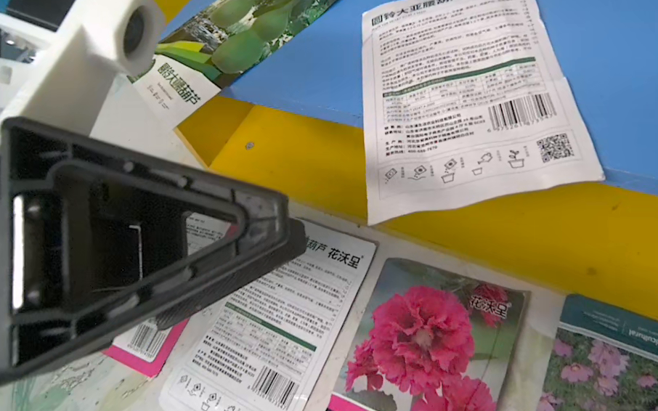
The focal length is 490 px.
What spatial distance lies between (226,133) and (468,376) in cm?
33.1

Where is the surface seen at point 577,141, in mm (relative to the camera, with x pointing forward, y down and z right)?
(236, -30, 125)

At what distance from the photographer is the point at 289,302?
0.412 m

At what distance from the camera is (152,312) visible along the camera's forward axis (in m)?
0.157

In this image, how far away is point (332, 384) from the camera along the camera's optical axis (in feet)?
1.200

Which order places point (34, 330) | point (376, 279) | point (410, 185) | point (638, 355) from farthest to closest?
point (376, 279)
point (638, 355)
point (410, 185)
point (34, 330)

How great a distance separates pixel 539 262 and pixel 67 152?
0.314 metres

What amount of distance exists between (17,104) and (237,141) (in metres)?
0.349

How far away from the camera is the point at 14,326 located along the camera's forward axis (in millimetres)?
146

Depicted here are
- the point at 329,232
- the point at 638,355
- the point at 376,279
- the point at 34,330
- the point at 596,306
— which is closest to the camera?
the point at 34,330

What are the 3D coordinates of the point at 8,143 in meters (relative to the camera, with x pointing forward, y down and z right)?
(0.153, -0.018, -0.096)

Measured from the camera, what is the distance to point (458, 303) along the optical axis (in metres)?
0.363

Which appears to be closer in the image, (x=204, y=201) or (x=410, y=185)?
(x=204, y=201)

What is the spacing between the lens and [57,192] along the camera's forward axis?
0.513ft

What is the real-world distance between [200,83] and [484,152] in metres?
0.216

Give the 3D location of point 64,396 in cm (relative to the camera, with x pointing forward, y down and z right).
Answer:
(44.0, 14.7, -22.0)

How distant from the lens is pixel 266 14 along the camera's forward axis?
1.258ft

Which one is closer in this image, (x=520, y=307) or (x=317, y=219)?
(x=520, y=307)

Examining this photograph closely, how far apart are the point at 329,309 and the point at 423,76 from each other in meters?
0.191

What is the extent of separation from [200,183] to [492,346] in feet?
0.830

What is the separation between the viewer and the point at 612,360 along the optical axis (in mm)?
308

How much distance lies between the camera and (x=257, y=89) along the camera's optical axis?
13.50 inches

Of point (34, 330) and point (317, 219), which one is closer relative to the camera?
point (34, 330)
